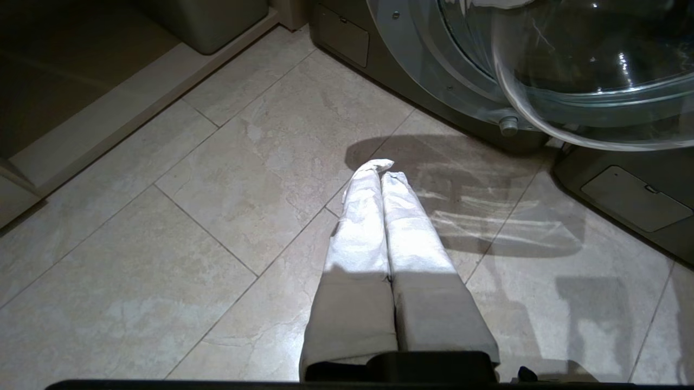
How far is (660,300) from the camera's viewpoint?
29.01 inches

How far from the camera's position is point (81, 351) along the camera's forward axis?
2.239 ft

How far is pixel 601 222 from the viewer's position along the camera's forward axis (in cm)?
81.3

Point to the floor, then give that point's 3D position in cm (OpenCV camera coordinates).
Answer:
[163,244], at (-39.3, 9.8, 77.3)

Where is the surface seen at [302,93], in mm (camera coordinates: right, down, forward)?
(-116, -282, 967)

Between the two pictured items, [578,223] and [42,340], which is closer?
[42,340]

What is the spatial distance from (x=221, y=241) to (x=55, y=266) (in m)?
0.342

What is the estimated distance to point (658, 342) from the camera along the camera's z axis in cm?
70.0

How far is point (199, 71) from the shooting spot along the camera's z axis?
94.0 centimetres

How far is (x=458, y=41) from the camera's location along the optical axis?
16.45 inches

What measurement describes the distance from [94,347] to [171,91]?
596 mm

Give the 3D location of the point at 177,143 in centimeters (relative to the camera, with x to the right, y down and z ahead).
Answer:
(-41.4, -13.7, 88.4)

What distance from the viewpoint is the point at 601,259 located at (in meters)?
0.774

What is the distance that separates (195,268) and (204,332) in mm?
134

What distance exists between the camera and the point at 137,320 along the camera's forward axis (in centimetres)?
70.7

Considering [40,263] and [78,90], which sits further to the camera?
[78,90]

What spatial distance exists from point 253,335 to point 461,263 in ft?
1.470
